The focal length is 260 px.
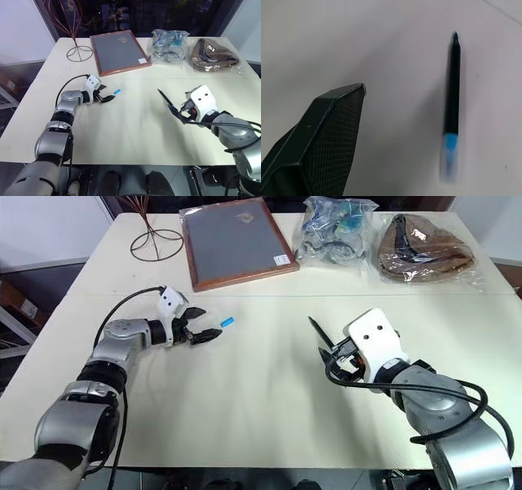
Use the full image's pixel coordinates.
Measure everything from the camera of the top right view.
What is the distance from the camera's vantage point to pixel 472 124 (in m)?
0.21

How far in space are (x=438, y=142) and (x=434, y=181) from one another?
0.03 metres

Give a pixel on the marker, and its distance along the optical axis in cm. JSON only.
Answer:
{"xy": [452, 86], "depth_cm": 21.4}

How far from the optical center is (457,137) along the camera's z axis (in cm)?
20.1

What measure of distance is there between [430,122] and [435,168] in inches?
1.41

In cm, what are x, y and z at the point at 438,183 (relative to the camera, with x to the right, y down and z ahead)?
(3.2, 5.8, 17.9)

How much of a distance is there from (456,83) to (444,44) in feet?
0.18

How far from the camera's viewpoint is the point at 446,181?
18.1cm

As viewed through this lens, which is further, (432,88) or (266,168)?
(432,88)

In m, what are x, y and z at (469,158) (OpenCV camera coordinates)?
(0.058, 0.045, 0.192)

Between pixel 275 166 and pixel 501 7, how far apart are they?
32.2 centimetres

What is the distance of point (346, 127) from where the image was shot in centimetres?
8.4

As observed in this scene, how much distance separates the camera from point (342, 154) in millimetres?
81

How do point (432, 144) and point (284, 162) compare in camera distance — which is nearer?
point (284, 162)

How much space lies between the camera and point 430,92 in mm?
218

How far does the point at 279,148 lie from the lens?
65 millimetres

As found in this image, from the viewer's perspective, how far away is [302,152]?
0.06m
